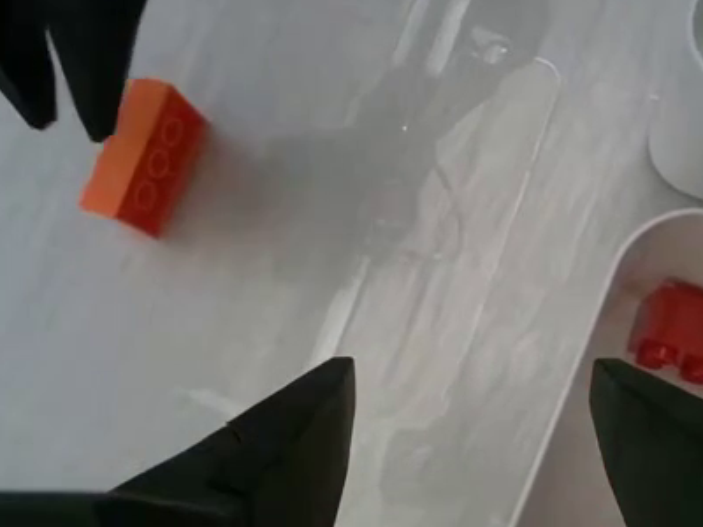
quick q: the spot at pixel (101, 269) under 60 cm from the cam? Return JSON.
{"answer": true}
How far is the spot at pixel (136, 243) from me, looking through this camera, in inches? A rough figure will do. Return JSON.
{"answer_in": 11}
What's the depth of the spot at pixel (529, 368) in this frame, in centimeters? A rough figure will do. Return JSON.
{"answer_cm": 22}
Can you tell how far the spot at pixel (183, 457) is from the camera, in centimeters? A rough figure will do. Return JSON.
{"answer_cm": 7}
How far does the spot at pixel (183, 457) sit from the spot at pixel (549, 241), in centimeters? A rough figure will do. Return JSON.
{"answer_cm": 20}
